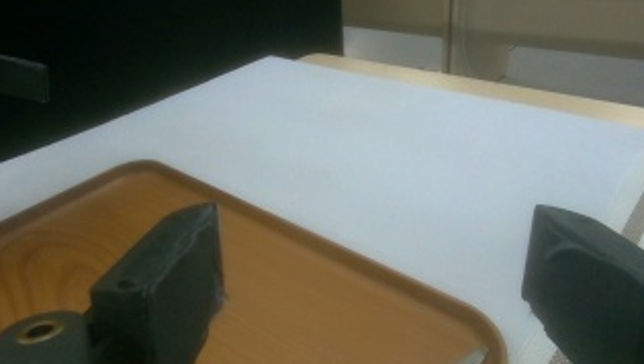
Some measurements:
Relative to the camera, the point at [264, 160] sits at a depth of 17in.
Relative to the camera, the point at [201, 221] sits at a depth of 3in.
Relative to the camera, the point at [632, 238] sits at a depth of 11in.
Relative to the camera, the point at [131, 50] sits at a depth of 37in.
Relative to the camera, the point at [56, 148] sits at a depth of 20in.
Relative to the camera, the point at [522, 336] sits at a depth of 9in.
